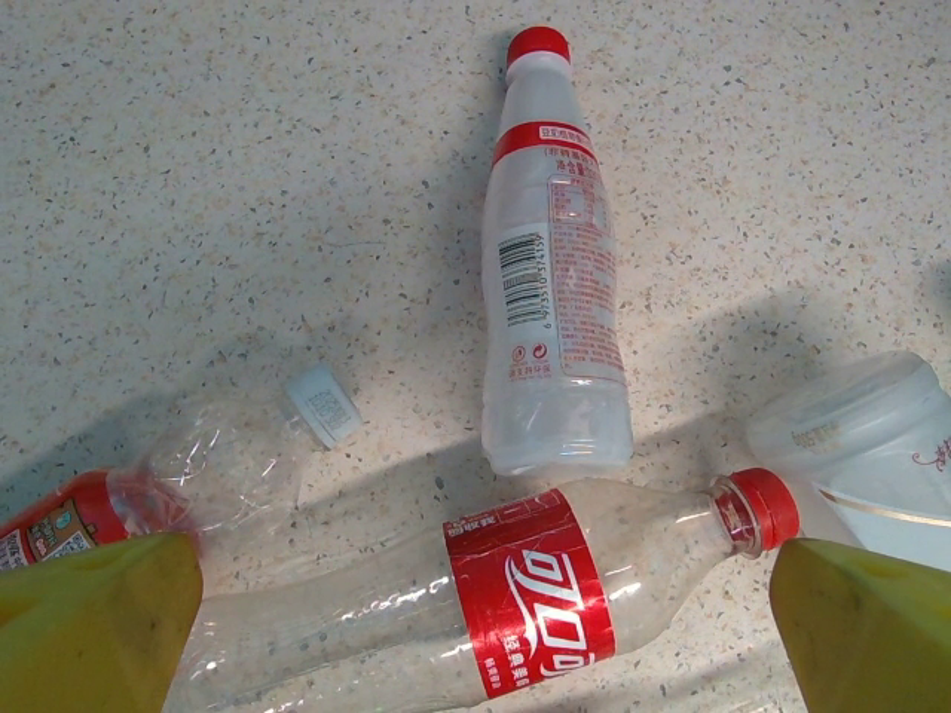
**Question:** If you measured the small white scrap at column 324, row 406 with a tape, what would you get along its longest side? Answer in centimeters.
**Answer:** roughly 3.0 centimeters

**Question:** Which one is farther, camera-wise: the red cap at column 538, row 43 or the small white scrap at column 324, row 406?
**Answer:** the red cap

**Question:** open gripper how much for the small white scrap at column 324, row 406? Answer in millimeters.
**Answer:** roughly 17 millimeters

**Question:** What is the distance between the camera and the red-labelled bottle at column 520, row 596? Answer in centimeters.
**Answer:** roughly 18.2 centimeters

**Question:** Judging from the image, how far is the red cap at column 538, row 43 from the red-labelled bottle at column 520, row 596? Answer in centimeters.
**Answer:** roughly 23.5 centimeters

